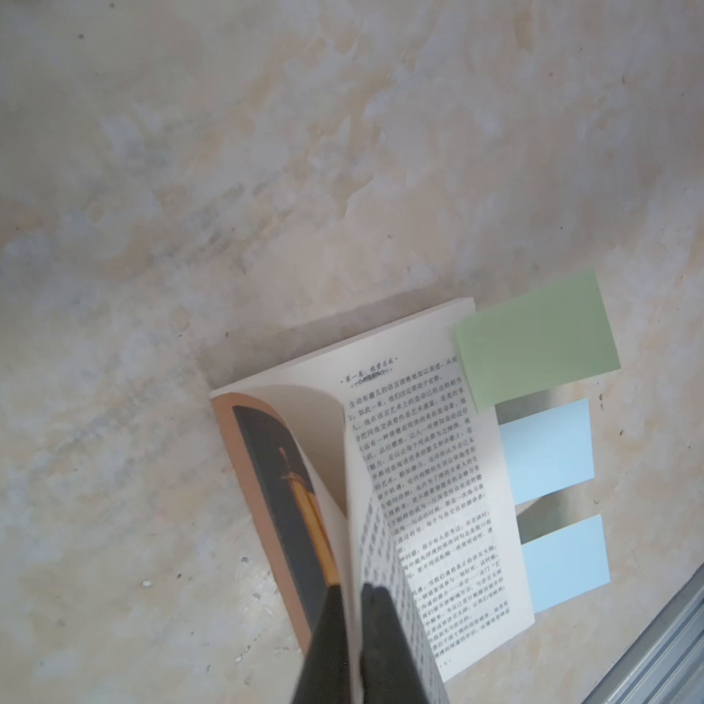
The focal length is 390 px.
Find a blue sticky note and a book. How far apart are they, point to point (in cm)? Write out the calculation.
Blue sticky note: pixel (549, 453), depth ≈ 24.6 cm
Book: pixel (412, 490), depth ≈ 22.1 cm
Difference in the image plane ≈ 9.2 cm
Depth difference = 24.6 − 22.1 = 2.5 cm
Distance = √(difference in the image plane² + depth difference²) = √(9.2² + 2.5²) = 9.5 cm
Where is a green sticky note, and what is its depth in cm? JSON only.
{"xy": [537, 343], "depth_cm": 20.7}
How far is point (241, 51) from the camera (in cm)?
17.2
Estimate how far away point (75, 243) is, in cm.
15.9
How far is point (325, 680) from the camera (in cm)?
6.2
